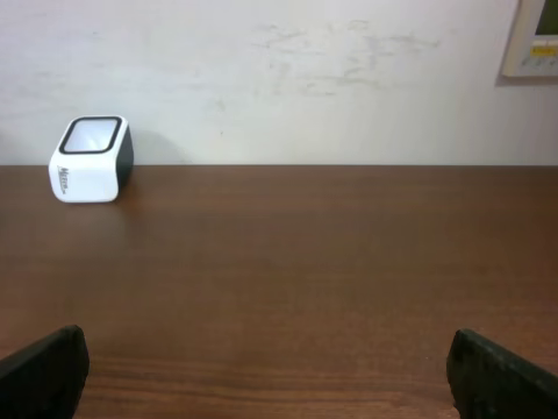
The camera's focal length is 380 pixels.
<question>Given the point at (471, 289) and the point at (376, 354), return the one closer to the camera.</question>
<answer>I'd say the point at (376, 354).</answer>
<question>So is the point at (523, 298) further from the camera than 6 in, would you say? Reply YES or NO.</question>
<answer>YES</answer>
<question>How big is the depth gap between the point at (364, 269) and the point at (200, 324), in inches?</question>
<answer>Around 2.7 in, I think.</answer>
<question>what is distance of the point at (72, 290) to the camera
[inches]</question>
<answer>About 14.2 in.</answer>
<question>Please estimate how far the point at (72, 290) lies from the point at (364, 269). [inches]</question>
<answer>Looks like 11.5 in.</answer>
